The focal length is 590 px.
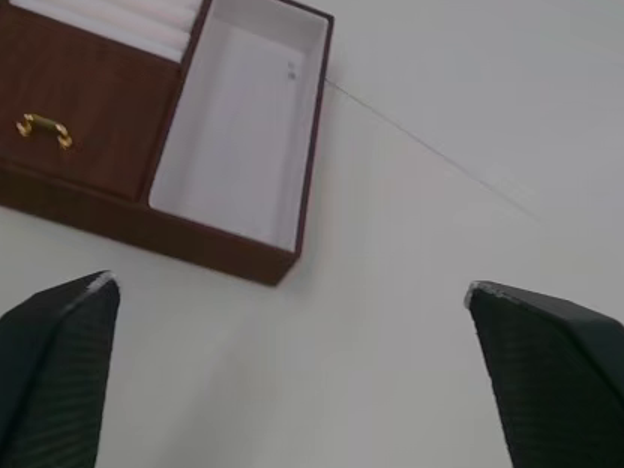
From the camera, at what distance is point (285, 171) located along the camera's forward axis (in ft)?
0.893

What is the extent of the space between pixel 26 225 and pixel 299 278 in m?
0.113

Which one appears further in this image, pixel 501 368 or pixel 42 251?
pixel 42 251

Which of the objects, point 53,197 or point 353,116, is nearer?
point 53,197

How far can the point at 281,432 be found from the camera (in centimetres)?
21.5

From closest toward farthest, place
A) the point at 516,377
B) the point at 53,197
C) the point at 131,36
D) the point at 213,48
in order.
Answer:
the point at 516,377 → the point at 53,197 → the point at 131,36 → the point at 213,48

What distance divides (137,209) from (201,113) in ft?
0.274

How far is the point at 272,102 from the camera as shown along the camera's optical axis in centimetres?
29.6

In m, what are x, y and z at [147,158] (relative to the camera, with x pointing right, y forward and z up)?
(-0.063, 0.221, 0.029)

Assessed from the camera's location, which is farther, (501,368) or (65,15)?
(65,15)

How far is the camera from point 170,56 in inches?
10.08

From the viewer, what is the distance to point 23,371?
0.061 metres

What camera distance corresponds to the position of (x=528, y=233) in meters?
0.328

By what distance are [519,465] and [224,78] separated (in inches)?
9.72

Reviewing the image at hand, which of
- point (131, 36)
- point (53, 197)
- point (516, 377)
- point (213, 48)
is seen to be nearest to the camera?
point (516, 377)

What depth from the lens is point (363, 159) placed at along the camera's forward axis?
0.308 m

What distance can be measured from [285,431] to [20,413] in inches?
6.68

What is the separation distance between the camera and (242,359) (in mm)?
226

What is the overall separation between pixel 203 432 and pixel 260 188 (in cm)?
11.0

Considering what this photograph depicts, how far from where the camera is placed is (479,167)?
1.115ft

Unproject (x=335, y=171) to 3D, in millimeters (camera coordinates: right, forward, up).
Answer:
(11, 296, 31)

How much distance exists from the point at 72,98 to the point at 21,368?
18.3 centimetres

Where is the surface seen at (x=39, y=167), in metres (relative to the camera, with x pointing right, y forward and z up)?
(-0.097, 0.201, 0.024)
